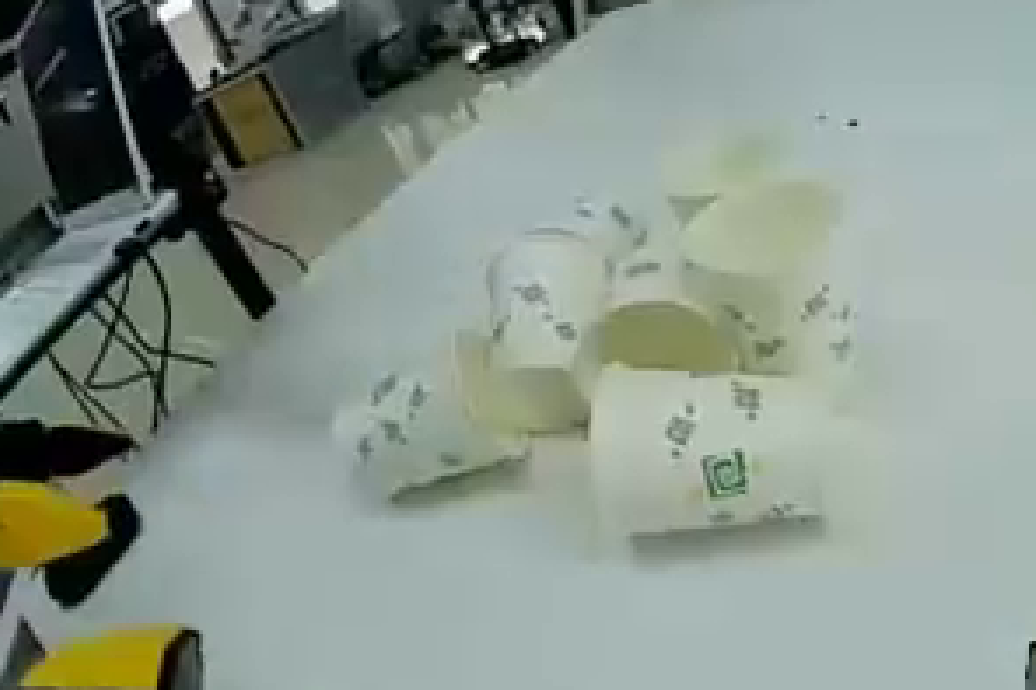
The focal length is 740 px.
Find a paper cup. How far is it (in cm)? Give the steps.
Location: (687, 450)
Endpoints: (593, 447), (827, 465)
Apparent size = √((827 − 593)² + (465 − 447)²) = 235 px
Real size ≈ 8.5 cm
Depth = focal length × real size ÷ apparent size = 740 × 8.5 ÷ 235 = 26.8 cm
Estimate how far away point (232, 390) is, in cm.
55.7
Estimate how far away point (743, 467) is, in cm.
25.4
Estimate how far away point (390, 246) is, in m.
0.68
